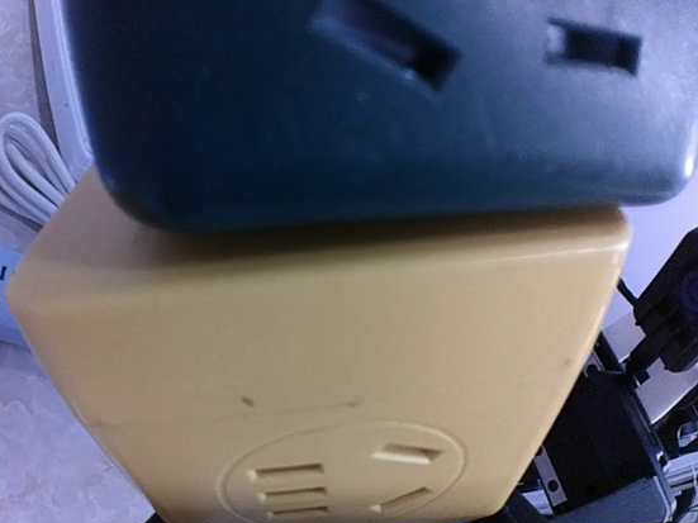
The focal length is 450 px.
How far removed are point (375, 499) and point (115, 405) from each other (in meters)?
0.039

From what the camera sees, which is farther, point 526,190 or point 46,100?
point 46,100

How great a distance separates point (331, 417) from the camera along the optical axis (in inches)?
1.86

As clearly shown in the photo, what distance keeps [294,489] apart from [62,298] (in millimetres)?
39

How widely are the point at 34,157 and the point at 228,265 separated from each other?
253 millimetres

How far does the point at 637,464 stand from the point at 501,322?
0.153m

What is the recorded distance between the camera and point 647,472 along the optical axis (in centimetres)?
13.1

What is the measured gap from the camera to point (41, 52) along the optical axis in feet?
0.791

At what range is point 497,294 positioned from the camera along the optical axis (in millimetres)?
40

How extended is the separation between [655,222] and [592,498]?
63.0 cm

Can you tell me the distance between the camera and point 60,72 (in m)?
0.229

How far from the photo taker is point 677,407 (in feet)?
0.520

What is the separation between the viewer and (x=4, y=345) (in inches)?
7.51

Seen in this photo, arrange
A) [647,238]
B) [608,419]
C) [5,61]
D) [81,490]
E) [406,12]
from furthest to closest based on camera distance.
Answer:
[647,238] > [5,61] > [81,490] > [608,419] > [406,12]

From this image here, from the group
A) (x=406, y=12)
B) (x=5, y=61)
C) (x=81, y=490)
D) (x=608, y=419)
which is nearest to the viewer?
(x=406, y=12)

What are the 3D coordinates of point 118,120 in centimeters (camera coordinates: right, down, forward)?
(-2.0, -1.2, 3.3)

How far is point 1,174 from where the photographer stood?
0.196 meters

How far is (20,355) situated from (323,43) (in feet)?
0.832

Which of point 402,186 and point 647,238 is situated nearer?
point 402,186

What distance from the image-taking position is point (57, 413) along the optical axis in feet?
0.670

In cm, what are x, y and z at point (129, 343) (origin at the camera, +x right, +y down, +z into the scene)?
(-2.1, 0.8, 3.9)

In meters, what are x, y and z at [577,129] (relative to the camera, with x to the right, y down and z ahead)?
(0.020, -0.012, 0.035)

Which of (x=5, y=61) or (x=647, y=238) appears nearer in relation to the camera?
(x=5, y=61)
